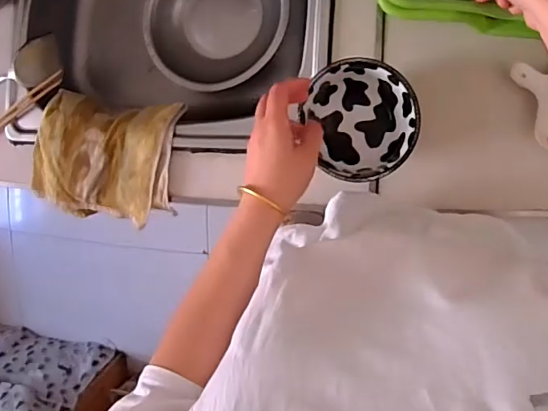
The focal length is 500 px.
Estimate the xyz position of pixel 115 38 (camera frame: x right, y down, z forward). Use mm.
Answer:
(-319, -309, 885)

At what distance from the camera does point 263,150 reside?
0.459 meters

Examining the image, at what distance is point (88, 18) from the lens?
85.9 centimetres

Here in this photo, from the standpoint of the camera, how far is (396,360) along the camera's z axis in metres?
0.256

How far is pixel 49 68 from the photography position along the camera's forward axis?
73.4cm

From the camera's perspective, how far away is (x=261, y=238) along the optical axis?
44.2cm

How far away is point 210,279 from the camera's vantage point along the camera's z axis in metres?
0.423

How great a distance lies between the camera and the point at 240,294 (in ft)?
1.363

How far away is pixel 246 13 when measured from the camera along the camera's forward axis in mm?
823

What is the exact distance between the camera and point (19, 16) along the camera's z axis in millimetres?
724
